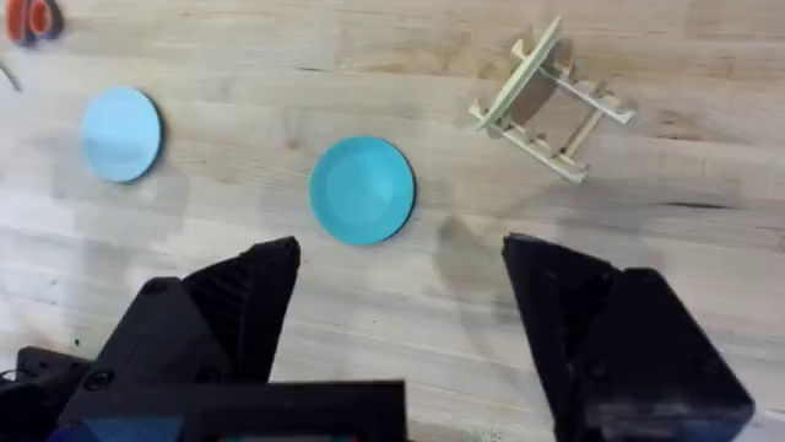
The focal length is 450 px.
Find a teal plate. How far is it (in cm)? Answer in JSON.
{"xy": [362, 190], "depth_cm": 47.6}
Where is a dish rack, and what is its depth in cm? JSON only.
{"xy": [550, 104], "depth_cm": 43.5}
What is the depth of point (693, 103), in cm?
40.7
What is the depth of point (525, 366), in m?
0.444
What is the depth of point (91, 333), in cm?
56.7
